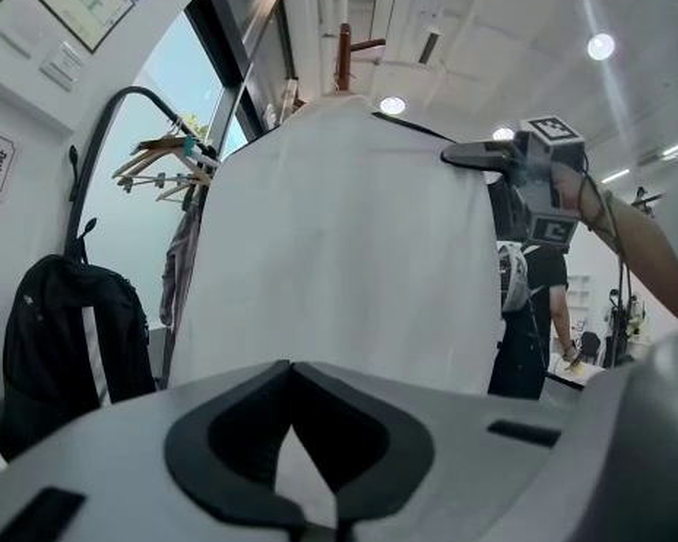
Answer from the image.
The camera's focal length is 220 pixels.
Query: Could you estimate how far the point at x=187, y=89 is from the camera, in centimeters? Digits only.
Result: 85.4
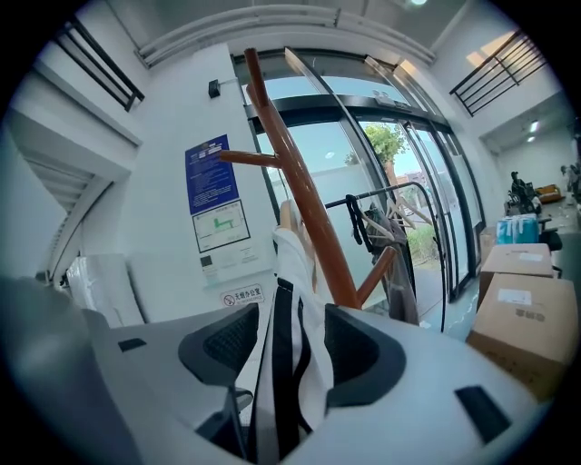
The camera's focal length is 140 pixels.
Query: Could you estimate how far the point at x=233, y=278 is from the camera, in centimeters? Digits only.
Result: 64.8
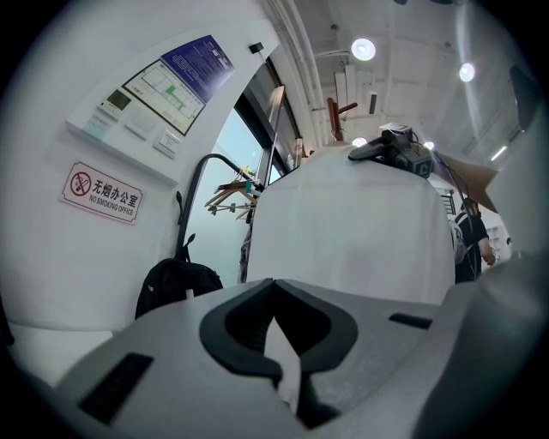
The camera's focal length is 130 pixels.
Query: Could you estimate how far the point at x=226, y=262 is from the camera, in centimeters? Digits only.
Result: 102.0
